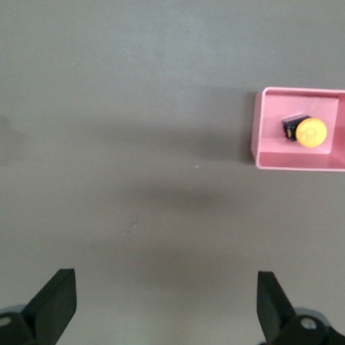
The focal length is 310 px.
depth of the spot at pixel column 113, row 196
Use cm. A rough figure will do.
It's 51 centimetres away.
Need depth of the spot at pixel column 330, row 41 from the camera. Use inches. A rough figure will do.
Somewhere near 17 inches.
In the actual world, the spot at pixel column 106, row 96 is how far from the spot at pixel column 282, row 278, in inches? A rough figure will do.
Best guess: 17 inches.
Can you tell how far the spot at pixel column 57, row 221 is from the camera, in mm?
Roughly 523 millimetres from the viewpoint.
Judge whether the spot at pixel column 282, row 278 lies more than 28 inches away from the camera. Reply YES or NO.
NO
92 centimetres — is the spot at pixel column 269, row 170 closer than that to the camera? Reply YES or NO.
YES
